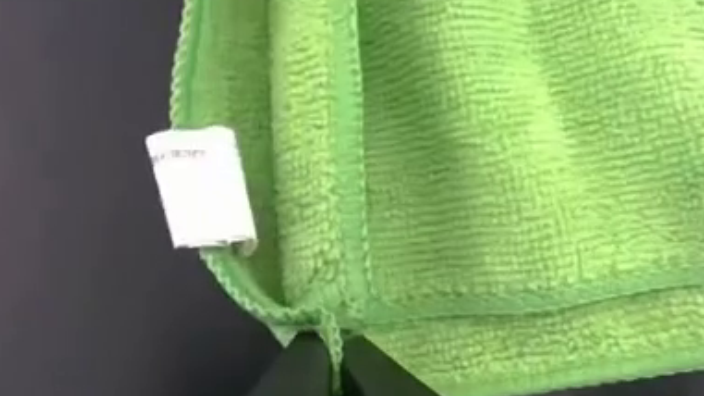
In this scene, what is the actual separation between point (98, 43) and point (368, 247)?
0.091m

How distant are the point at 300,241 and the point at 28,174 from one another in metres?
0.083

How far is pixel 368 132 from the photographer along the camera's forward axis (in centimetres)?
12.8

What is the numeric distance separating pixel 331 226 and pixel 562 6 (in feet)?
0.225

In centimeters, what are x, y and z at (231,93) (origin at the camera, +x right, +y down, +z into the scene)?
(-2.5, -2.1, 12.4)

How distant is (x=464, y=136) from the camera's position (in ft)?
0.405

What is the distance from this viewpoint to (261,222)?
0.386ft

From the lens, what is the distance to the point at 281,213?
0.382 ft

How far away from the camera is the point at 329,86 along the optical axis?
0.117 meters

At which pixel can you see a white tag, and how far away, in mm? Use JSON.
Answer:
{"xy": [202, 187], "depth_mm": 113}

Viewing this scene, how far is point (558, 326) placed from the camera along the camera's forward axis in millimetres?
118

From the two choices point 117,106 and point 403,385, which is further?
point 117,106

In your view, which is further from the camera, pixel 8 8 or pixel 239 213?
pixel 8 8

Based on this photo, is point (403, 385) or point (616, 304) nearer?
point (403, 385)

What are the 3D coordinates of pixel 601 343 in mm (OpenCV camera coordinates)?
(46, 27, 117)

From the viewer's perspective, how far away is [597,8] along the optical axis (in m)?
0.131

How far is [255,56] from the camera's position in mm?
130

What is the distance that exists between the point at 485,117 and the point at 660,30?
4.0 centimetres
